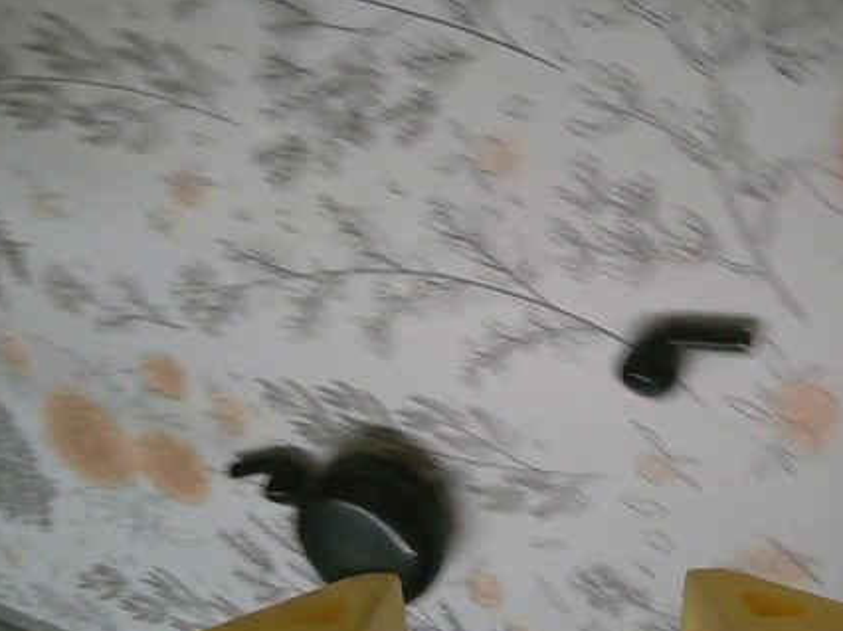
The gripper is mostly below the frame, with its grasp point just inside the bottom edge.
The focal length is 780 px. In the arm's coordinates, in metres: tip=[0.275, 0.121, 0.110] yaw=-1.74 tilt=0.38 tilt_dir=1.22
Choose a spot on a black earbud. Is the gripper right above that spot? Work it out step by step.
Black earbud: pixel (654, 357)
Going straight down, the gripper lands at: (692, 318)
Error right in the picture: about -0.007 m
Error up in the picture: about -0.008 m
Picture right, in the arm's axes = (cos(yaw), sin(yaw)) = (cos(-1.74), sin(-1.74)) = (-0.168, -0.986)
Picture up, in the arm's axes = (-sin(yaw), cos(yaw)) = (0.986, -0.168)
Move = error right * picture right + error up * picture up = -0.007 * (-0.168, -0.986) + (-0.008) * (0.986, -0.168) = (-0.007, 0.008) m
Target = tip + move = (0.275, 0.121) + (-0.007, 0.008) = (0.268, 0.129) m
Length of the move = sqrt((-0.007)^2 + 0.008^2) = 0.011 m
Lined up (within 0.02 m)? 0.011 < 0.02, so yes
